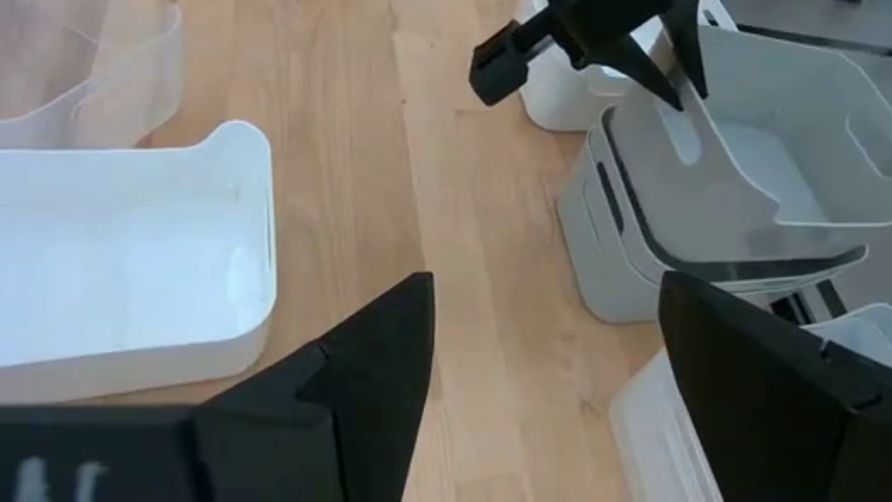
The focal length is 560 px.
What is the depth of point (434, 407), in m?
0.347
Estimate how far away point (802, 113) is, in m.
0.435
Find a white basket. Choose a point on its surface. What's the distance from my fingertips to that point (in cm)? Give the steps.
Where the fingertips would meet: at (544, 294), depth ≈ 10.9 cm
White basket: at (111, 266), depth ≈ 33.4 cm
Forward = object depth - fingertip depth = 33.4 - 10.9 = 22.5 cm
Right of the fingertips ≈ -24.1 cm
Down from the fingertips ≈ 2.2 cm
Total distance = √(forward² + right² + down²) = √(22.5² + (-24.1)² + 2.2²) = 33.0 cm
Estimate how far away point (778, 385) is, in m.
0.069
